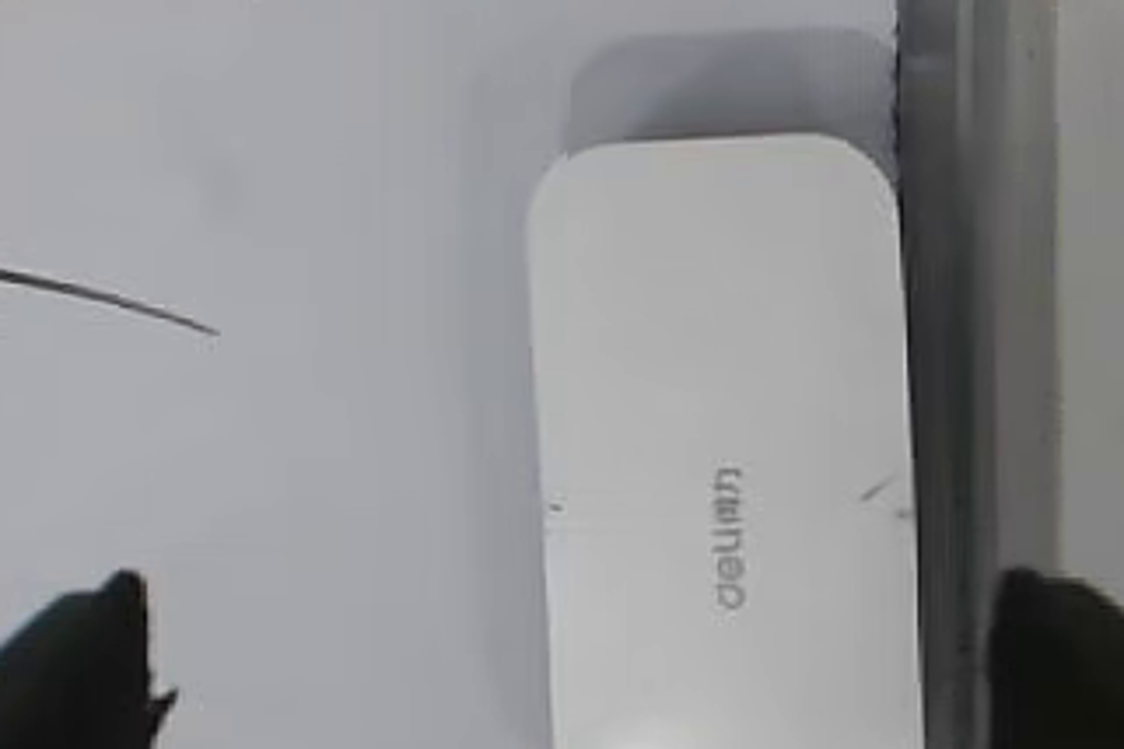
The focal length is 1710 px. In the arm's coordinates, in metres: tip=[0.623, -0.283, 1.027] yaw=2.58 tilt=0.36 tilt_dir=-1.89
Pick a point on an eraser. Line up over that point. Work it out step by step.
Eraser: at (719, 526)
Where the gripper would land: (628, 412)
Offset right in the image ≈ 0.015 m
Offset up in the image ≈ -0.019 m
Image right, in the arm's axes = (cos(yaw), sin(yaw)) = (cos(2.58), sin(2.58)) = (-0.846, 0.533)
Image up, in the arm's axes = (-sin(yaw), cos(yaw)) = (-0.533, -0.846)
Move = offset right × image right + offset up × image up = 0.015 × (-0.846, 0.533) + (-0.019) × (-0.533, -0.846) = (-0.003, 0.024) m
Target = tip + move = (0.623, -0.283) + (-0.003, 0.024) = (0.620, -0.259) m
Distance to move = √((-0.003)² + 0.024²) = 0.024 m
Lined up to begin with (within 0.02 m)? 0.024 ≥ 0.02, so no
